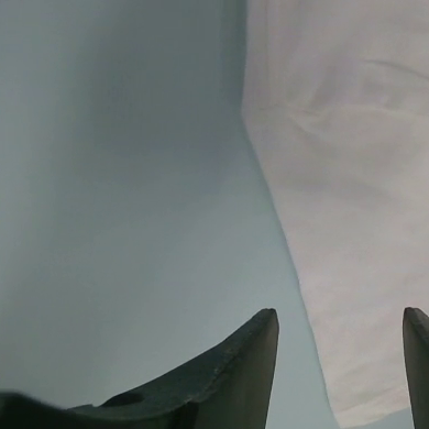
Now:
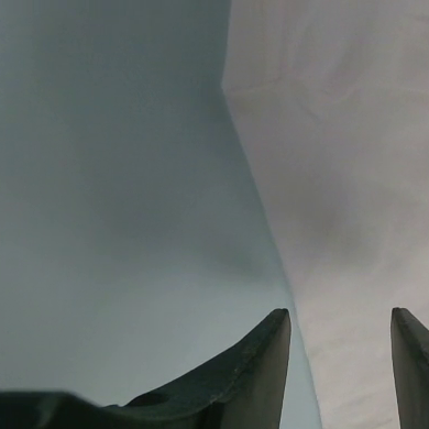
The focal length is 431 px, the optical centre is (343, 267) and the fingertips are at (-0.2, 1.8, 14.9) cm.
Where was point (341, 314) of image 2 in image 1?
[337, 288]
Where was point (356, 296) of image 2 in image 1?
[349, 272]
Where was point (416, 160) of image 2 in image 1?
[381, 160]
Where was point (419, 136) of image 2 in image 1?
[380, 142]
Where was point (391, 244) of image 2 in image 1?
[371, 228]
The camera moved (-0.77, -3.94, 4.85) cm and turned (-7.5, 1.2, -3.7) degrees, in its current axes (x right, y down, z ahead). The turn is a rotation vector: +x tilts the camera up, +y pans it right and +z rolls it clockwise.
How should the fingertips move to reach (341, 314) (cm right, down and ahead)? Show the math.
In image 1: (337, 288)
Lens distortion: small
Corrected for the turn = (337, 288) rotated by (7.5, -1.2, 3.7) degrees = (328, 231)
Shift in y = 231 - 314 = -83 px
Pixels from centre = 231 - 267 = -36 px
Depth = (focal length * move down - pixels from centre * move ahead) / shift = (431 * (-3.94) - (-36) * 4.85) / (-83) = (-1698.14 - (-174.6)) / (-83) = -1523.54 / (-83) = 18.4 cm
Right of the camera = (x - centre x) * depth / focal length = (341 - 343) * 18.4 / 431 = -0.1 cm
Down from the camera = (y - centre y) * depth / focal length = (314 - 267) * 18.4 / 431 = 2.0 cm
Offset = (right, down, depth) - fingertips = (-0.1, 2.0, 18.4) - (-0.2, 1.8, 14.9) = (0.1, 0.2, 3.5) cm
Would closing now pinch that exact spot? no
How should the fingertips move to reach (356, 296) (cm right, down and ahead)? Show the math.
In image 1: (349, 272)
Lens distortion: small
Corrected for the turn = (349, 272) rotated by (7.5, -1.2, 3.7) degrees = (341, 215)
Shift in y = 215 - 296 = -81 px
Pixels from centre = 215 - 267 = -52 px
Depth = (focal length * move down - pixels from centre * move ahead) / shift = (431 * (-3.94) - (-52) * 4.85) / (-81) = (-1698.14 - (-252.2)) / (-81) = -1445.94 / (-81) = 17.9 cm
Right of the camera = (x - centre x) * depth / focal length = (356 - 343) * 17.9 / 431 = 0.5 cm
Down from the camera = (y - centre y) * depth / focal length = (296 - 267) * 17.9 / 431 = 1.2 cm
Offset = (right, down, depth) - fingertips = (0.5, 1.2, 17.9) - (-0.2, 1.8, 14.9) = (0.7, -0.6, 3.0) cm
Would closing now pinch that exact spot? no
